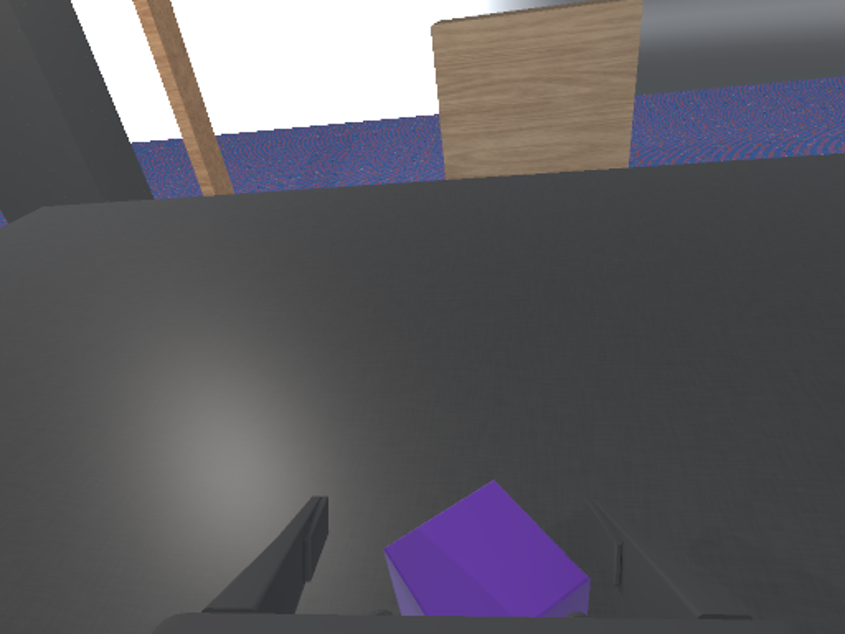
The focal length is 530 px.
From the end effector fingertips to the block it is 0.016 m.
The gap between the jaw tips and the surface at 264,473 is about 0.129 m.
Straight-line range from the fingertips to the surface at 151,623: 0.131 m.
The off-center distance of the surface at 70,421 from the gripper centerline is 0.215 m to the left.
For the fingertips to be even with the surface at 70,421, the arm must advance 0.145 m.
